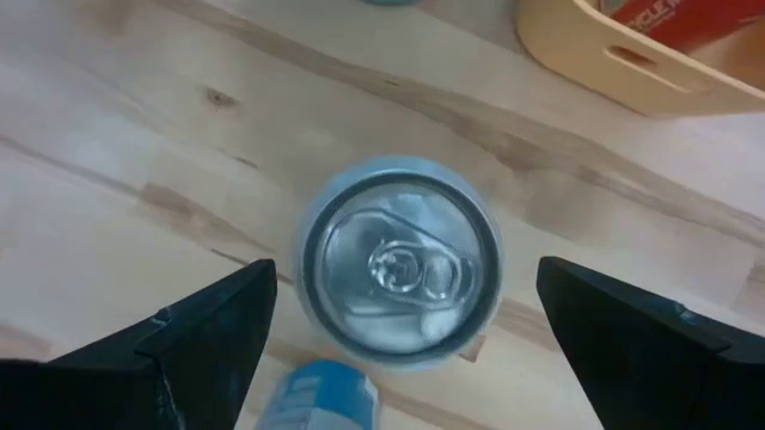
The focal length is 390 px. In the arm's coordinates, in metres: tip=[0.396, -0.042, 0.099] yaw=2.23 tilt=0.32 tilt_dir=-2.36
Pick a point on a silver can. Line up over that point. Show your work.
Silver can: pixel (399, 256)
Going straight down, the gripper lands at: (417, 279)
Offset right in the image ≈ -0.005 m
Offset up in the image ≈ 0.006 m
Image right, in the arm's axes = (cos(yaw), sin(yaw)) = (cos(2.23), sin(2.23)) = (-0.612, 0.790)
Image up, in the arm's axes = (-sin(yaw), cos(yaw)) = (-0.790, -0.612)
Move = offset right × image right + offset up × image up = -0.005 × (-0.612, 0.790) + 0.006 × (-0.790, -0.612) = (-0.002, -0.008) m
Goal = tip + move = (0.396, -0.042) + (-0.002, -0.008) = (0.394, -0.050) m
Distance to move = √((-0.002)² + (-0.008)²) = 0.008 m
Lined up before moving (within 0.02 m)? 0.008 < 0.02, so yes
